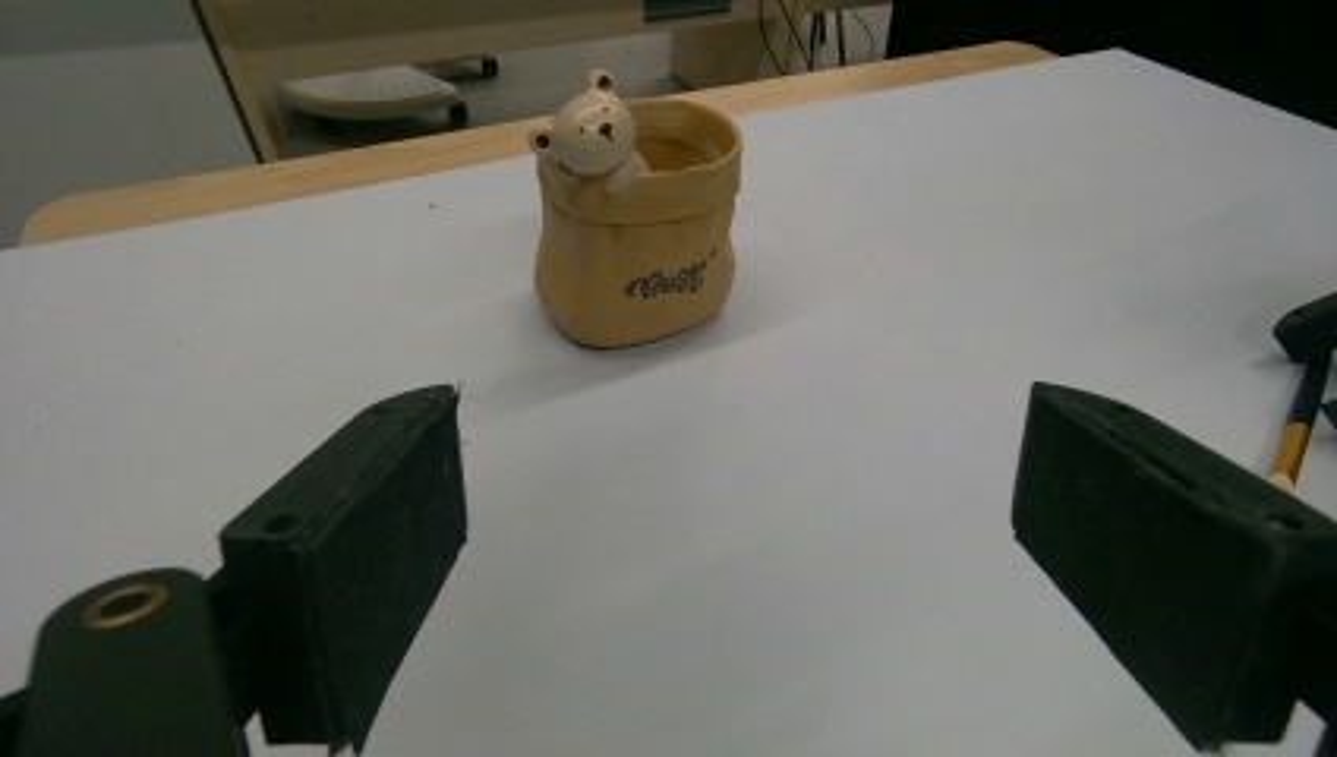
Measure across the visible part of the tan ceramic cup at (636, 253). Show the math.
Physical size ≈ 10.1 cm
Endpoints: (634, 343), (642, 101)
Size in the image = √((642 − 634)² + (343 − 101)²) = 242 px
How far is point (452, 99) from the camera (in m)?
1.74
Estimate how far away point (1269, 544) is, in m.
0.06
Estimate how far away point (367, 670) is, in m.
0.07
